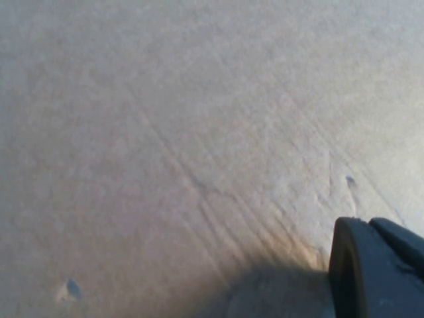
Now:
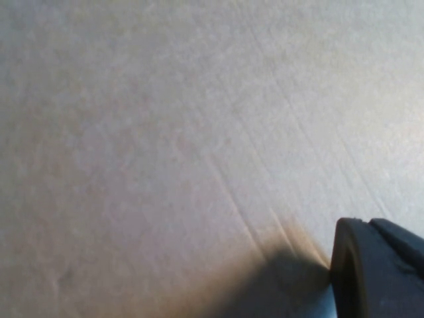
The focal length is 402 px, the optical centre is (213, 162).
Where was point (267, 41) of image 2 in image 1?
hidden
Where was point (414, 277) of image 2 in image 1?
on the gripper
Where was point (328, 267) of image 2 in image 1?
on the gripper
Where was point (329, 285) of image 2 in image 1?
on the gripper
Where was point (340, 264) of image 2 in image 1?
on the gripper
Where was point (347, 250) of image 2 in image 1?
on the gripper
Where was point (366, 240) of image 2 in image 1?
on the gripper
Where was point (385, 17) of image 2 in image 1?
out of view
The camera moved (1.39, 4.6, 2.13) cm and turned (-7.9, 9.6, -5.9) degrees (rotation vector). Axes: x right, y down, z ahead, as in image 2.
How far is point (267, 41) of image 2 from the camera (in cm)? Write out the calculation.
Same point in image 1: hidden, so can't triangulate
Depth by eye ≈ 13.5 cm
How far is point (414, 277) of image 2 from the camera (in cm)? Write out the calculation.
Same point in image 1: it moves with the camera, so can't triangulate
Depth by eye ≈ 8.3 cm
